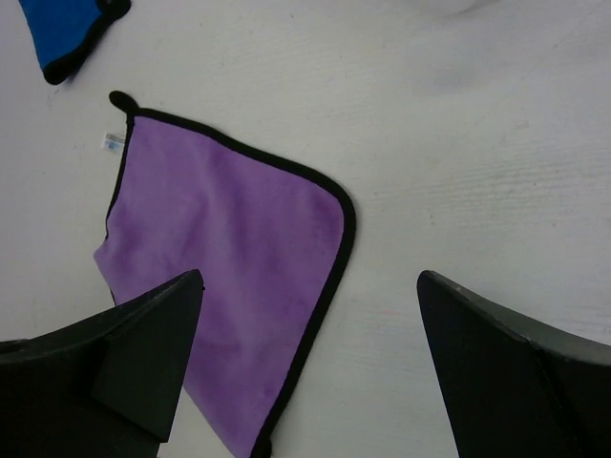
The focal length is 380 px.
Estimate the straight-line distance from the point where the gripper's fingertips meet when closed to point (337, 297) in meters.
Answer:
0.15

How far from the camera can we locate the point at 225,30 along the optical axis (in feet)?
1.16

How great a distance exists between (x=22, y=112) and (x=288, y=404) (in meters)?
0.55

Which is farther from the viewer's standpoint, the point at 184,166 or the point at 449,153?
the point at 184,166

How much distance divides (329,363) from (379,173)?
0.15 m

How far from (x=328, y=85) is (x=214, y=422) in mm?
310

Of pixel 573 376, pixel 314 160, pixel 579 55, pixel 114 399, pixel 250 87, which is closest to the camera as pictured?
pixel 573 376

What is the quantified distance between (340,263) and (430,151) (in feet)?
0.35

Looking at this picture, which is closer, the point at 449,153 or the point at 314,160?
the point at 449,153

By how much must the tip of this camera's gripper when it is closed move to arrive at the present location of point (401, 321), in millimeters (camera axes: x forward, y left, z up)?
(123, -65, -45)

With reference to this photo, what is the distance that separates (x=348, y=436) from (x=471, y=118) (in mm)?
251

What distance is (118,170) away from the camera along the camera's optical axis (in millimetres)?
427

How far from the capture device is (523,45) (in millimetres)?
237

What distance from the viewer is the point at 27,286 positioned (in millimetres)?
517

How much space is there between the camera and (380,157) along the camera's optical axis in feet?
0.92

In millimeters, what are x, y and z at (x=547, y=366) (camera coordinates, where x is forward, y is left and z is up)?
(68, -43, -24)

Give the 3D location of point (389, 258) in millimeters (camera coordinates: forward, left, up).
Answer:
(277, -56, -17)

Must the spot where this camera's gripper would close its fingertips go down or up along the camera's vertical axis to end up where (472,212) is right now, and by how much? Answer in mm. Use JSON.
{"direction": "up", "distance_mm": 33}

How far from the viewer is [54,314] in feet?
1.59

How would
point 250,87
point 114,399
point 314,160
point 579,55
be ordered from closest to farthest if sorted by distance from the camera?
point 114,399
point 579,55
point 314,160
point 250,87

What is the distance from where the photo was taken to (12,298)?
53.4 cm

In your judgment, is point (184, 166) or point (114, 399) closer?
point (114, 399)

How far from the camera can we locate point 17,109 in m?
0.54

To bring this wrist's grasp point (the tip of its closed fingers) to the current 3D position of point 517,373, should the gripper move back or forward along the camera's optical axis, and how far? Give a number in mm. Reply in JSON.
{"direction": "back", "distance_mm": 71}

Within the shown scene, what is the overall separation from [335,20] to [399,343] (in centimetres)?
25.8

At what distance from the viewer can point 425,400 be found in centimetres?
26.4

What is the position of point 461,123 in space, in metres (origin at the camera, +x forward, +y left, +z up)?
(0.255, -0.101, 0.076)
